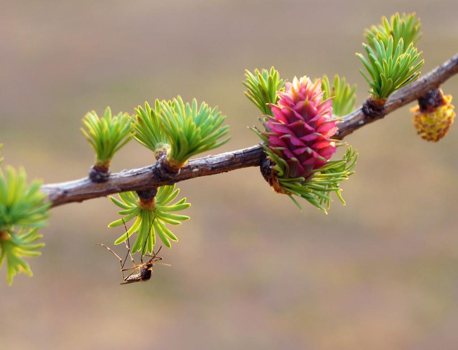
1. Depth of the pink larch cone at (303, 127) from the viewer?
Estimated at 10.3cm.
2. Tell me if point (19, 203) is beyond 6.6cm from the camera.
Yes
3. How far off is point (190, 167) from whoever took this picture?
10.5cm.
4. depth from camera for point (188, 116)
Depth: 10.1cm.
